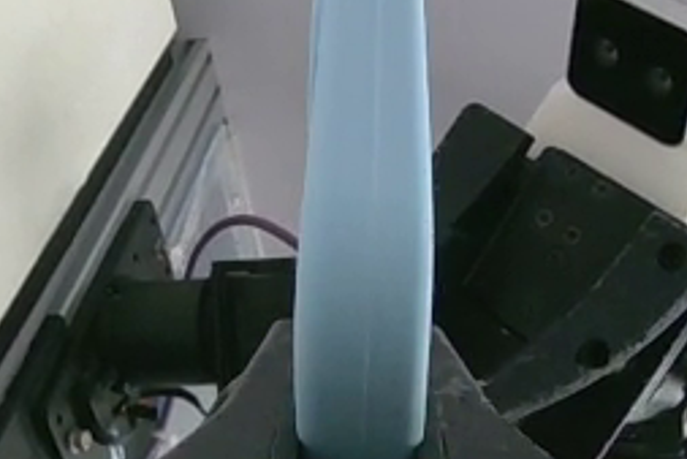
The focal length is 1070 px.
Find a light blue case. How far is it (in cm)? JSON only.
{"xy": [365, 262], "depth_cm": 9.7}
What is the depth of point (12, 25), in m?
0.534
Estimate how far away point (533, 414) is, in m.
0.278
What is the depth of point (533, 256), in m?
0.301
